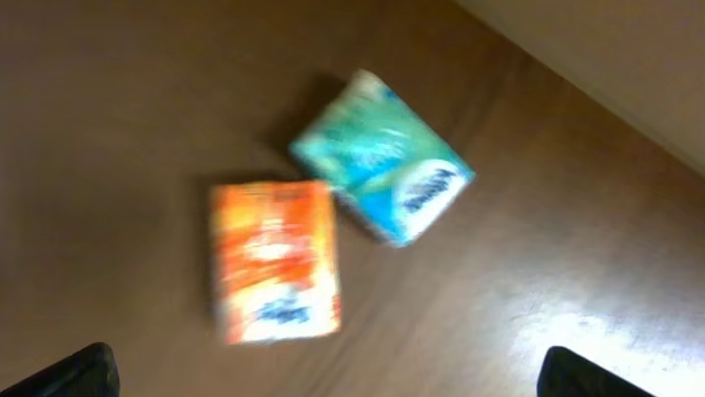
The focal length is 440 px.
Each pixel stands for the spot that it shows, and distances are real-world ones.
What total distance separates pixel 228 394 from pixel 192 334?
0.036 m

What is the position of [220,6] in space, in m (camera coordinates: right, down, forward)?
(-0.073, -0.105, 0.236)

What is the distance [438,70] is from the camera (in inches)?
9.96

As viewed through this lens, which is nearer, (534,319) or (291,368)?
(291,368)

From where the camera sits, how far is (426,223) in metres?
0.227

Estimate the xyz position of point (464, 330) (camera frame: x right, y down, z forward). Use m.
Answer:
(0.061, 0.073, 0.242)

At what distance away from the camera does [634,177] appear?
26.7cm

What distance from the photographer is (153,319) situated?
216 millimetres

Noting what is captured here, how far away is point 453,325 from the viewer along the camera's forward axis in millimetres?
242

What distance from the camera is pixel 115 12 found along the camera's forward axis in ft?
0.742

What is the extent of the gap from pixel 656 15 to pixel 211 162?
227 millimetres

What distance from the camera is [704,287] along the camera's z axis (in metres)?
0.268

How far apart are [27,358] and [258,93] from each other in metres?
0.179

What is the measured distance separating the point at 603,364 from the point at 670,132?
0.458 feet

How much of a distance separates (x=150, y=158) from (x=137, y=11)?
80 mm

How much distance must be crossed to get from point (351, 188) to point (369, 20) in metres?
0.100

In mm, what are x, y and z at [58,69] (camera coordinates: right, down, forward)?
(-154, -68, 218)

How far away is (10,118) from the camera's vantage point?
0.212 meters

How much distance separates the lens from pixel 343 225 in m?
0.236

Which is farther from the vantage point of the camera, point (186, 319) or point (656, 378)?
point (656, 378)

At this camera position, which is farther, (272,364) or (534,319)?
(534,319)
